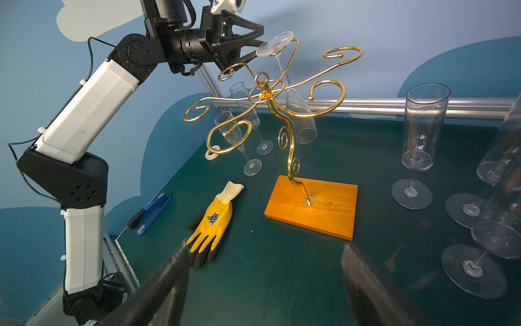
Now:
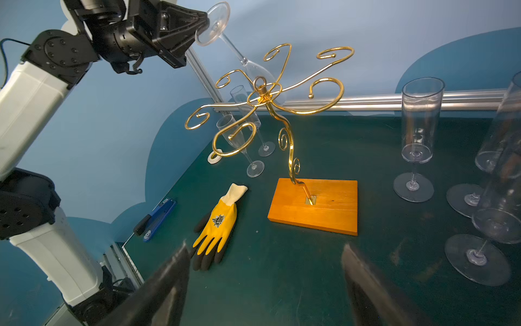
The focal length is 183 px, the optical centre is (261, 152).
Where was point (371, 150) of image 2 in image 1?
[370, 153]
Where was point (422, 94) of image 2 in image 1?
[427, 99]
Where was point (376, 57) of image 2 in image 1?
[380, 59]
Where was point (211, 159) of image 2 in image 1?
[208, 155]
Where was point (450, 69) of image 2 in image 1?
[455, 76]
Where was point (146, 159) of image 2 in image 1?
[143, 152]
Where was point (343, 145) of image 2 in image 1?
[343, 148]
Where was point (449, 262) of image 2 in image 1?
[445, 272]
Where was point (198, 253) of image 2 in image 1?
[191, 251]
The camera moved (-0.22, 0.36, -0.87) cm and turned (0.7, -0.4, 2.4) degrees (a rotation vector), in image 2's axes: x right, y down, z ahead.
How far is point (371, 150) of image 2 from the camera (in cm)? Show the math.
Match in image 1: (370, 153)
Lens distortion: small
Corrected for the turn = (370, 153) rotated by (-0.7, 0.4, -2.4) degrees = (372, 151)
Parallax in x = 372 - 371 = 1 px, too small to triangulate
Depth ≈ 51.1 cm
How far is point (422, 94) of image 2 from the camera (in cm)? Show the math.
Match in image 1: (427, 99)
Lens distortion: small
Corrected for the turn = (427, 99) rotated by (-0.7, 0.4, -2.4) degrees = (426, 94)
Parallax in x = 426 - 422 = 4 px, too small to triangulate
Depth ≈ 27.1 cm
